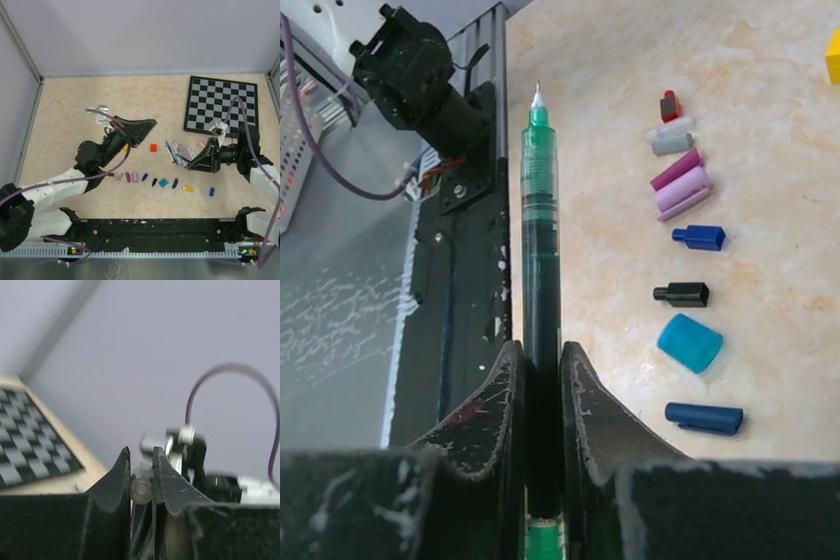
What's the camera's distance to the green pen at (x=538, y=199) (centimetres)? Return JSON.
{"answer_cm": 12.6}

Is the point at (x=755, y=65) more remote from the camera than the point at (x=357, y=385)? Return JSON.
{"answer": false}

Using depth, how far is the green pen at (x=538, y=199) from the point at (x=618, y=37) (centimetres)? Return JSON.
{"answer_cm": 46.5}

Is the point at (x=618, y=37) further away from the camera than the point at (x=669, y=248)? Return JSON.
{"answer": true}

